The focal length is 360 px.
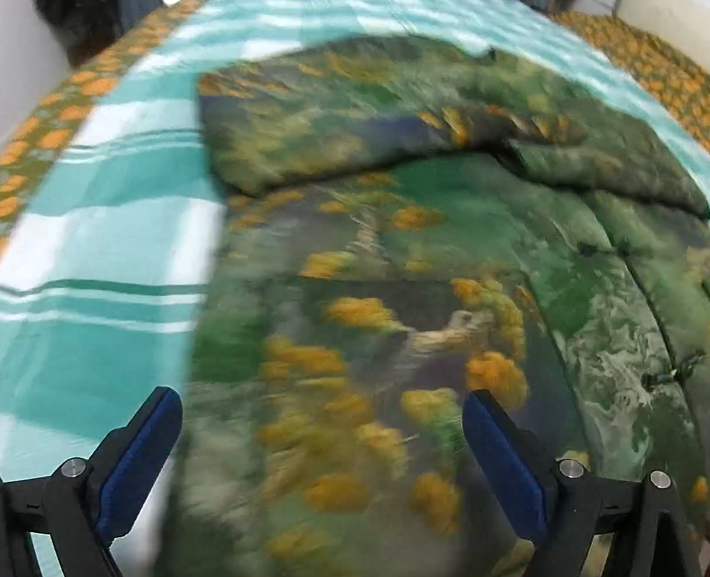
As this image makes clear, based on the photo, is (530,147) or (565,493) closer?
(565,493)

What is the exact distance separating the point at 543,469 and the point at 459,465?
55 mm

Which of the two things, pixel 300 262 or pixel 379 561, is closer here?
pixel 379 561

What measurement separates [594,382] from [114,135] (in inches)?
16.15

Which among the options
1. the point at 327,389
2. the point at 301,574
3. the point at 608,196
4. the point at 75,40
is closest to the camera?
the point at 301,574

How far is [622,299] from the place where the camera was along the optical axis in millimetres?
170

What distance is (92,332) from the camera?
0.152 metres

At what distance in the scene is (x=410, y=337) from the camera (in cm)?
15.0

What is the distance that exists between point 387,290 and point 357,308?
0.018 meters

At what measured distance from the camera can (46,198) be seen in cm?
21.0

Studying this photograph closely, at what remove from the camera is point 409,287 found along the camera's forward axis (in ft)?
0.547

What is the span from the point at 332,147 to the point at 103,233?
0.165 meters

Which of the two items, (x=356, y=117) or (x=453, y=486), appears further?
(x=356, y=117)

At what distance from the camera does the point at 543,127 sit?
26.7 centimetres

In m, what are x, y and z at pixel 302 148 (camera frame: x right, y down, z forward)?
(-0.034, -0.094, 0.225)

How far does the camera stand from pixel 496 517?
107 mm

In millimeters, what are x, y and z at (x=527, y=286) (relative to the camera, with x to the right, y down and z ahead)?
(90, -1, 173)

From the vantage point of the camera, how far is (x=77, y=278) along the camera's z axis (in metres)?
0.170

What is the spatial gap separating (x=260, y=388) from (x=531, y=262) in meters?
0.154

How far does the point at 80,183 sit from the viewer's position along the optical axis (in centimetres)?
22.4

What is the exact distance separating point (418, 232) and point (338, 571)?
162 millimetres

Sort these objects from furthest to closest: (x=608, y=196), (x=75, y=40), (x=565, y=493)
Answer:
(x=75, y=40) > (x=608, y=196) > (x=565, y=493)

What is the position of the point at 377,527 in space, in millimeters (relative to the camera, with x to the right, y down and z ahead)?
(10, 82, 104)
